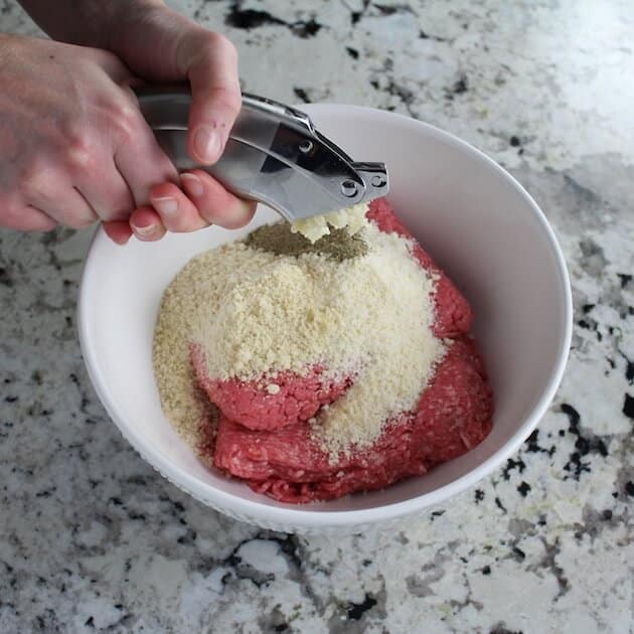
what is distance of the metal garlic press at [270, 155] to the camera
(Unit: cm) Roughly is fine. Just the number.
54
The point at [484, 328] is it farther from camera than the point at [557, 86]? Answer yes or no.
no
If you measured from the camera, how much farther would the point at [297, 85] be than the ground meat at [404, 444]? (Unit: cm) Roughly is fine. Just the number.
19
